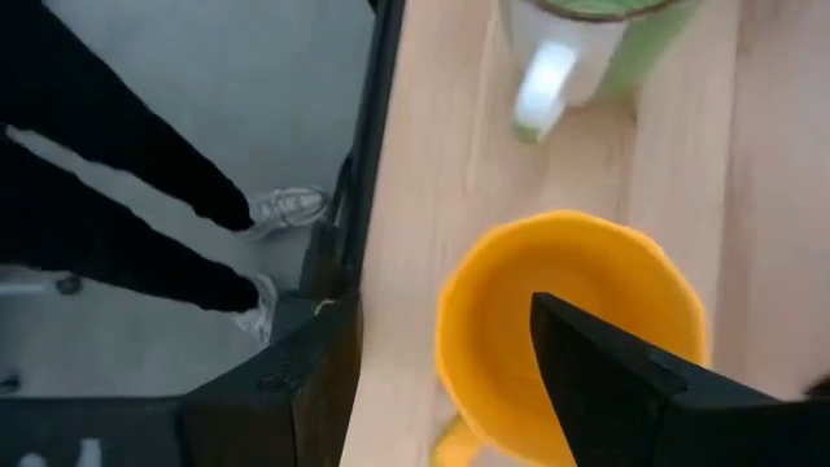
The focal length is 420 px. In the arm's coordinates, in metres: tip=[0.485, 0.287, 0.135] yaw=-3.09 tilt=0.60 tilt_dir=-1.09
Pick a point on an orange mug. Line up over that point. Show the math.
Orange mug: at (506, 324)
Going straight down, the gripper lands at: (489, 309)
Gap right in the picture ≈ 0.007 m
Gap up in the picture ≈ -0.007 m
Picture right, in the arm's axes = (cos(yaw), sin(yaw)) = (cos(-3.09), sin(-3.09)) = (-0.999, -0.052)
Picture up, in the arm's axes = (-sin(yaw), cos(yaw)) = (0.052, -0.999)
Move = gap right × picture right + gap up × picture up = 0.007 × (-0.999, -0.052) + (-0.007) × (0.052, -0.999) = (-0.007, 0.007) m
Target = tip + move = (0.485, 0.287) + (-0.007, 0.007) = (0.478, 0.294) m
Distance to move = √((-0.007)² + 0.007²) = 0.010 m
Lined up already (within 0.02 m)? 0.010 < 0.02, so yes
